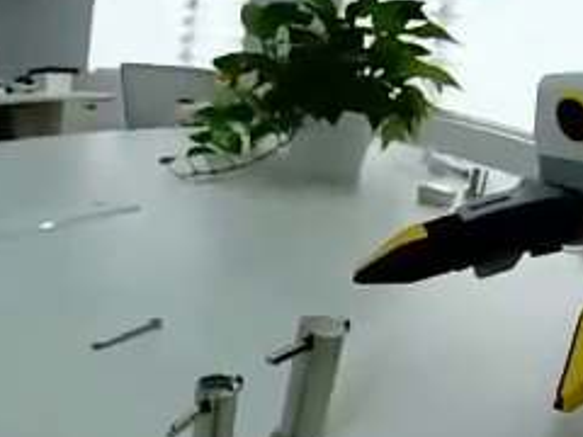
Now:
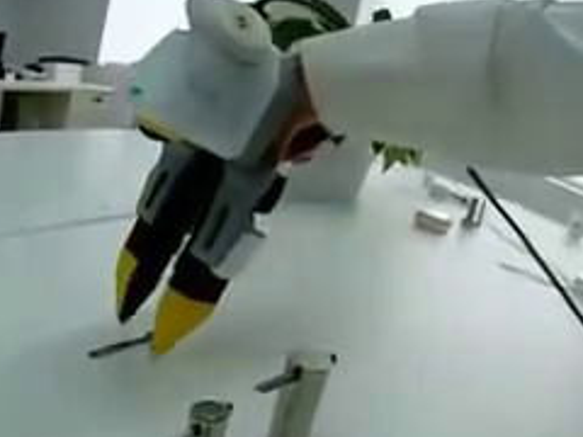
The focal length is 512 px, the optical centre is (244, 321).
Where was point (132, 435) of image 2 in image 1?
[140, 424]
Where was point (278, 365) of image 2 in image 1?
[289, 334]
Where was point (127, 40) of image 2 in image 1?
[113, 44]
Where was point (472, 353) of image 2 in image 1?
[487, 319]
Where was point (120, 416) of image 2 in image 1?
[127, 406]
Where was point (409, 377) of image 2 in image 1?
[425, 347]
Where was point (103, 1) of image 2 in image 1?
[87, 8]
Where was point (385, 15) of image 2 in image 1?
out of view
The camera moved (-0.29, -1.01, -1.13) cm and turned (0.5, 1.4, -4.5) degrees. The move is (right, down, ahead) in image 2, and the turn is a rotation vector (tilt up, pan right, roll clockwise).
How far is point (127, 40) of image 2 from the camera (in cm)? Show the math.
Same point in image 1: (113, 44)
Lens distortion: too large to triangulate
Depth by eye ~ 381.4 cm
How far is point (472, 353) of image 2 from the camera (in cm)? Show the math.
Same point in image 1: (487, 319)
Lens distortion: too large to triangulate
Depth by eye ~ 42.0 cm
